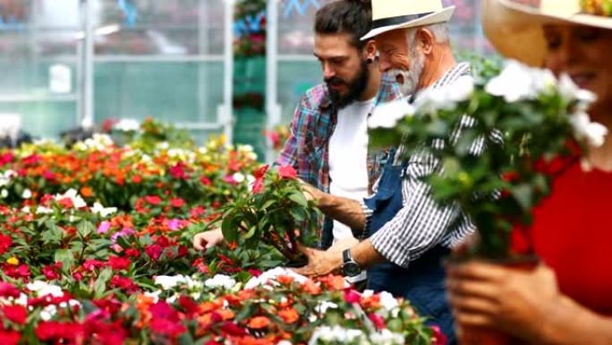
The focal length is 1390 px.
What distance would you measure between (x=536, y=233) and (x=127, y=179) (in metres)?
5.20

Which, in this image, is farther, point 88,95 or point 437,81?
point 88,95

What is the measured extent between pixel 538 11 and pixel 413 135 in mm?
334

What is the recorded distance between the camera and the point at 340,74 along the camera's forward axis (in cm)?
495

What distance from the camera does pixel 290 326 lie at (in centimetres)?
321

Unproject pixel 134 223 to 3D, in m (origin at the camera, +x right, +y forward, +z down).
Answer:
(-0.71, 5.71, 0.21)

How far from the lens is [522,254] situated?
218cm

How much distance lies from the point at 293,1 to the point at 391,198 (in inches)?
359

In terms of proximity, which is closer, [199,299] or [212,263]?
[199,299]

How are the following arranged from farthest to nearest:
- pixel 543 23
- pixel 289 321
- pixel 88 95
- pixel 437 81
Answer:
pixel 88 95 → pixel 437 81 → pixel 289 321 → pixel 543 23

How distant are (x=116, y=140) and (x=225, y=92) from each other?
2.02 m

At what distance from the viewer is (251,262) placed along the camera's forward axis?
4.51 meters

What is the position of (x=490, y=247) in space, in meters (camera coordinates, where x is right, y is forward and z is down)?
(0.29, 2.17, 0.12)

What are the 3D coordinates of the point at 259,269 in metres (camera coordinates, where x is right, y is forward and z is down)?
(-0.15, 4.45, 0.31)

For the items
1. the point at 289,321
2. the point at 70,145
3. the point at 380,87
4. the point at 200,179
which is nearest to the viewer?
the point at 289,321

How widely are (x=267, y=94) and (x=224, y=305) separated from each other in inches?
383

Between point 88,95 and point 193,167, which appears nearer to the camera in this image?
point 193,167

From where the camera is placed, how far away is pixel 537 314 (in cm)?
208

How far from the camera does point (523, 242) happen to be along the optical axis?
7.46 ft

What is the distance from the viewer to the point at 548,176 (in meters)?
2.22

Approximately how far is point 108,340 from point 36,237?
7.01 feet

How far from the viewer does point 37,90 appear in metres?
13.2

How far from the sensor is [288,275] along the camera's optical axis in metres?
3.53
